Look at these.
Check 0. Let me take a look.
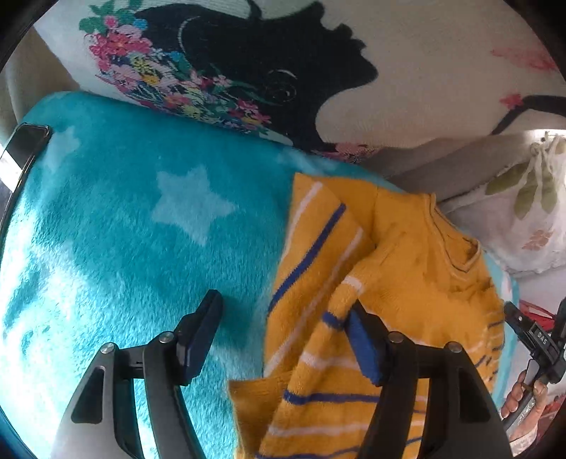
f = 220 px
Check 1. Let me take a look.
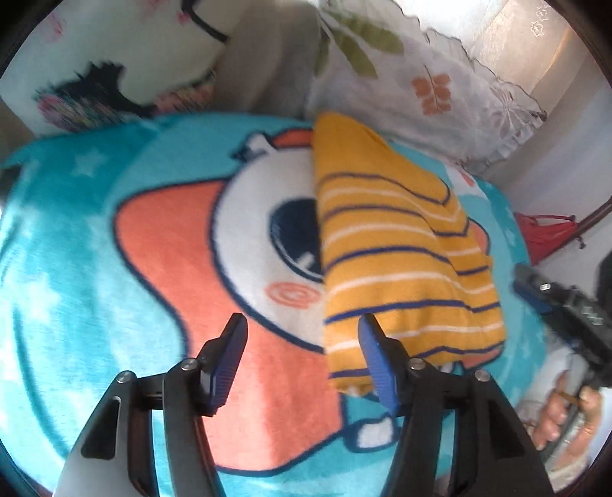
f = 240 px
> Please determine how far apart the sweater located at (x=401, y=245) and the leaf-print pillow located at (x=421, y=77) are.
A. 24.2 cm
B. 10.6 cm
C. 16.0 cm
A
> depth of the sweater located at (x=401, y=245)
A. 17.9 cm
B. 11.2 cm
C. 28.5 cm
A
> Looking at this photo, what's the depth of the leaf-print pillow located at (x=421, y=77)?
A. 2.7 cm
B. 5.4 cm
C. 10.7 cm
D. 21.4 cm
D
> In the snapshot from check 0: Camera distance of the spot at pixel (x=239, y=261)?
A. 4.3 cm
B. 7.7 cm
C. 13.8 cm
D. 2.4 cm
C
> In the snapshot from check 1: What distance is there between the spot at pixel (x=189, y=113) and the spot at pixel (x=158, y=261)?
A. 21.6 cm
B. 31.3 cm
A
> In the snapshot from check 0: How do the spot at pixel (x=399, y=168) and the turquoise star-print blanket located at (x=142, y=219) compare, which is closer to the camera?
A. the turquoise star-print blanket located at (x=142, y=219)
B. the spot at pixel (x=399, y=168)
A
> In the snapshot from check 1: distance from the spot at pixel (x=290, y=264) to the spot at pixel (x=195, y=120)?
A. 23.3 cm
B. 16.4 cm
A
